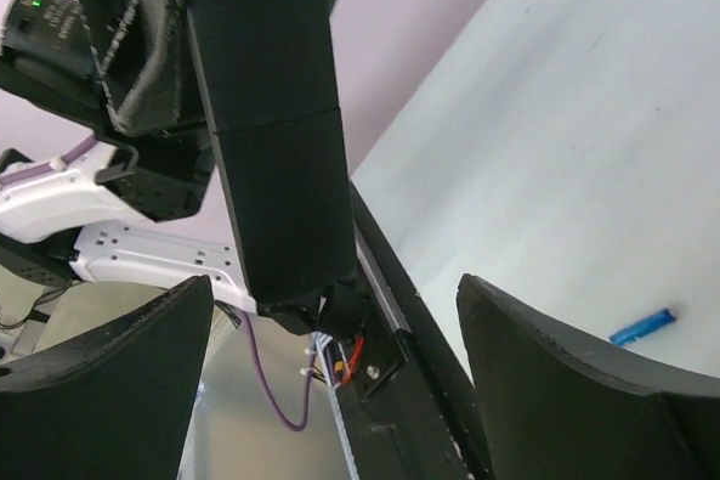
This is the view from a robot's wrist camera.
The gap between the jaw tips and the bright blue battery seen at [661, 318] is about 11.2 inches.
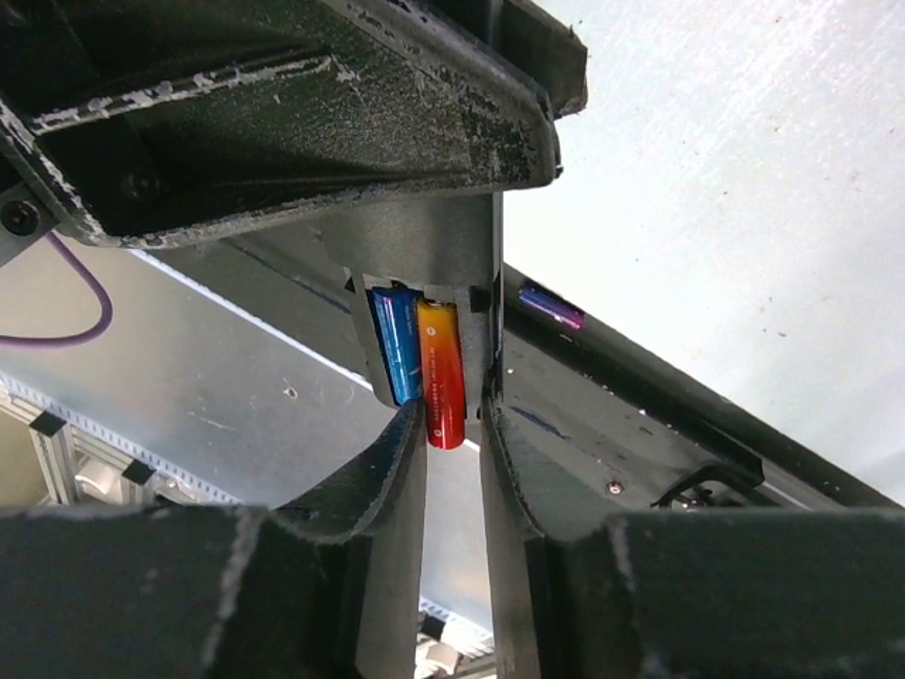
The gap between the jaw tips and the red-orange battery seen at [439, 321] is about 1.3 inches.
